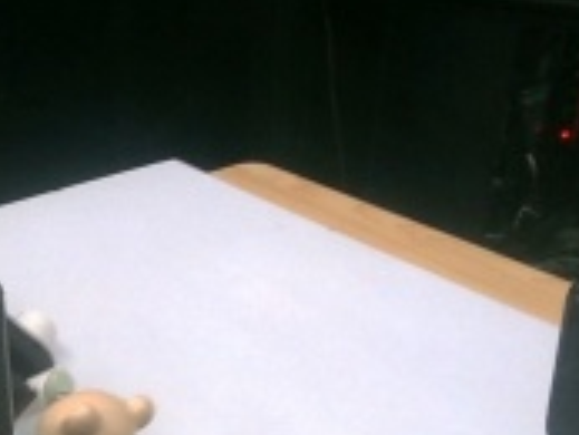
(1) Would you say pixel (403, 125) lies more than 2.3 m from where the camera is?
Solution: no
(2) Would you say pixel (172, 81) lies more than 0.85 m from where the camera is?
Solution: yes
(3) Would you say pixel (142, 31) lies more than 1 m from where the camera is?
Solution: yes
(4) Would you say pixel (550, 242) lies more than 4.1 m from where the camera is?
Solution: no
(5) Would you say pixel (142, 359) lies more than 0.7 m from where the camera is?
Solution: no
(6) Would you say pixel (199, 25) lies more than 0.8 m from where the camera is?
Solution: yes
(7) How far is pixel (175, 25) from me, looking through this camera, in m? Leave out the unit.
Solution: 1.42
